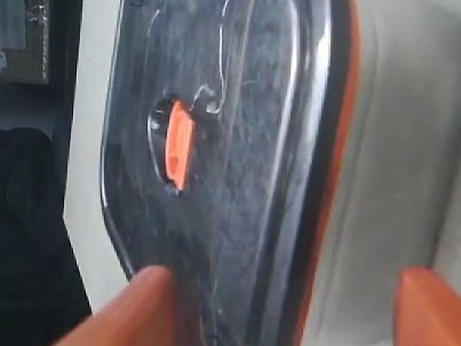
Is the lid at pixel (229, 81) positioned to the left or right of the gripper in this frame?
left
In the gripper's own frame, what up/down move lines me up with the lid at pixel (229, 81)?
0.036 meters up
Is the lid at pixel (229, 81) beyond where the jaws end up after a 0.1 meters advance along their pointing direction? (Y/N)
N
